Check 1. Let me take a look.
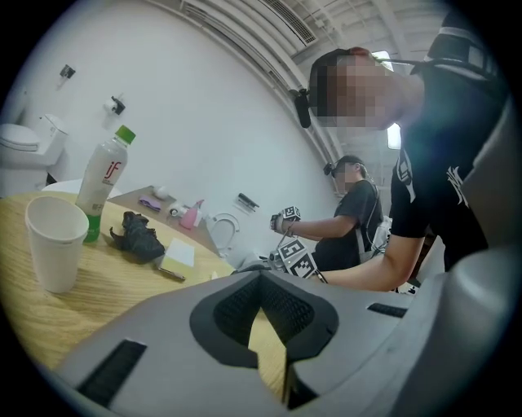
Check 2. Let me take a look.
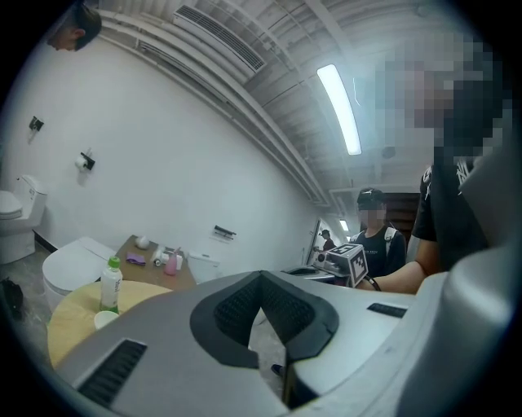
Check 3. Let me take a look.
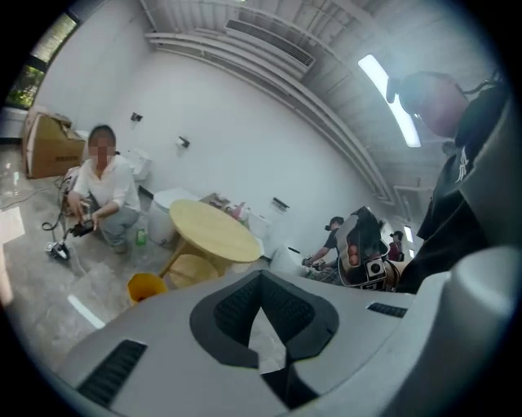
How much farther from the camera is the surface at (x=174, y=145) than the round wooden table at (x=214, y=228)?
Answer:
0.85 m
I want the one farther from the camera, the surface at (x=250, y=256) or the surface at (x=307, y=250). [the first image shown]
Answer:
the surface at (x=250, y=256)
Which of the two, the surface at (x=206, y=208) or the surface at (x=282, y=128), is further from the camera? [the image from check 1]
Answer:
the surface at (x=282, y=128)
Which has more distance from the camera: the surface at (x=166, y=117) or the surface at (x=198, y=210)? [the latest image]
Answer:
the surface at (x=166, y=117)
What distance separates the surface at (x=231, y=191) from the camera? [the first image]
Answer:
1.38 m
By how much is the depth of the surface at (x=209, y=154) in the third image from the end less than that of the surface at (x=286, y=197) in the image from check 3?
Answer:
0.84 m
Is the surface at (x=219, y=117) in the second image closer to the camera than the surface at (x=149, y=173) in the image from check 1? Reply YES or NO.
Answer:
NO
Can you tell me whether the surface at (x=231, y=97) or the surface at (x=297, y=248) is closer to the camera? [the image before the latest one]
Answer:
the surface at (x=231, y=97)
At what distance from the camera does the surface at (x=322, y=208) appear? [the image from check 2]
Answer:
3.70 m
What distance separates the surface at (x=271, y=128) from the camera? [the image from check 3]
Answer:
1.70 m
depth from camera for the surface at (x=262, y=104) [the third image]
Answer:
1.58 m
